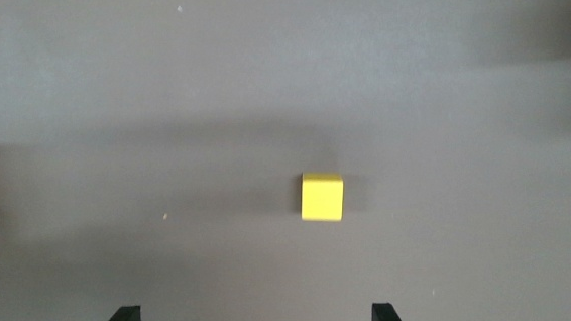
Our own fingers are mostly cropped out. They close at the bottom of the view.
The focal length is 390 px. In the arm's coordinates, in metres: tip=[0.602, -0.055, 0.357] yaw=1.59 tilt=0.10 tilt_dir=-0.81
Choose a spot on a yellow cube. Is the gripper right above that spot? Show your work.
Yellow cube: pixel (322, 203)
Spot straight below the gripper: (293, 163)
Error right in the image: about 0.038 m
Error up in the image: about -0.042 m
Image right, in the arm's axes = (cos(yaw), sin(yaw)) = (cos(1.59), sin(1.59)) = (-0.019, 1.000)
Image up, in the arm's axes = (-sin(yaw), cos(yaw)) = (-1.000, -0.019)
Move = error right * image right + error up * image up = 0.038 * (-0.019, 1.000) + (-0.042) * (-1.000, -0.019) = (0.041, 0.039) m
New position = tip + move = (0.602, -0.055) + (0.041, 0.039) = (0.643, -0.016) m
Distance to move = sqrt(0.041^2 + 0.039^2) = 0.057 m
Lined up (within 0.02 m)? 0.057 >= 0.02, so no
